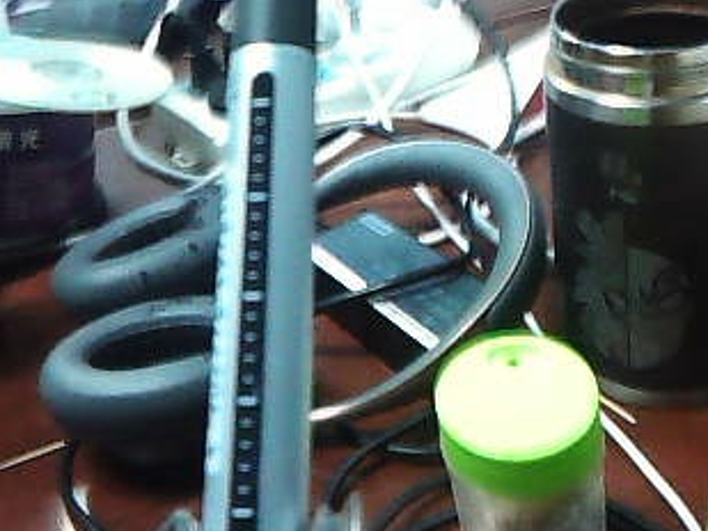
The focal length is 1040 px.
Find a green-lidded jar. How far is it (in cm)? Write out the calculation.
Position in the image: (516, 397)
Edges: (454, 484), (602, 463)
Size in pixels = sqrt((602 - 454)^2 + (484 - 463)^2) = 149 px
True size: about 4.5 cm
Depth = focal length * true size / size in pixels = 1040 * 4.5 / 149 = 31.4 cm
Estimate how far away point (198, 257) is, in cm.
46.5
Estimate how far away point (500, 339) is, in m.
0.338
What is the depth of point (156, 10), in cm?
77.6
